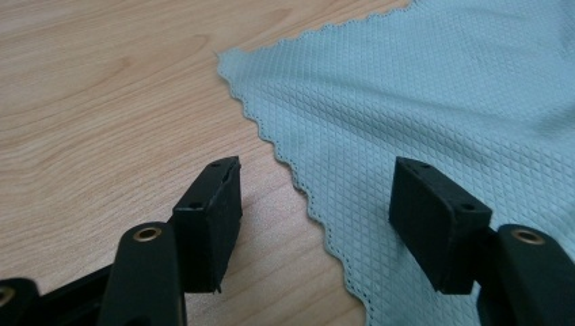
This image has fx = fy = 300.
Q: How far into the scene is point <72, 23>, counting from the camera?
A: Depth: 16.6cm.
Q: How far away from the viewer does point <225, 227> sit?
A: 7.8cm.
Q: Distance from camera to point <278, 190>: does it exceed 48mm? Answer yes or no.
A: Yes.
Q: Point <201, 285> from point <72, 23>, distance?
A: Straight line: 17.7cm.
